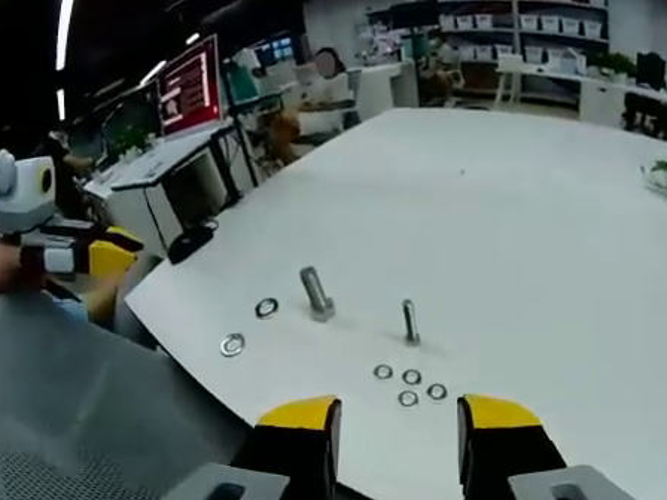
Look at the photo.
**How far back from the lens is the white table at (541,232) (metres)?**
0.396 metres

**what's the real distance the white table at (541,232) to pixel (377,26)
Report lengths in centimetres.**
546.8 centimetres

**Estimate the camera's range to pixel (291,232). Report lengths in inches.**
22.3 inches

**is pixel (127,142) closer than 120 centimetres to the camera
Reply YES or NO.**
NO

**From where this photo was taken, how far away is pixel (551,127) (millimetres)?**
770 millimetres

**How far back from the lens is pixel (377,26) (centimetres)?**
433.4 centimetres

